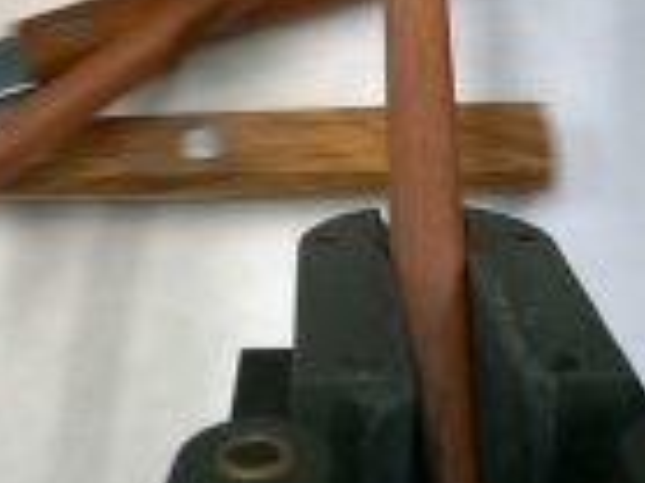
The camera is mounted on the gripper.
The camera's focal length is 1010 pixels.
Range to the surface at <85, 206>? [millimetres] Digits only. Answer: 181
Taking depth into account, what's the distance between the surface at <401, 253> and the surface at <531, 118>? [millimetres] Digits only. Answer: 83
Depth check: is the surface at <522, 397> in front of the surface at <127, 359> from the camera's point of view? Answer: Yes.
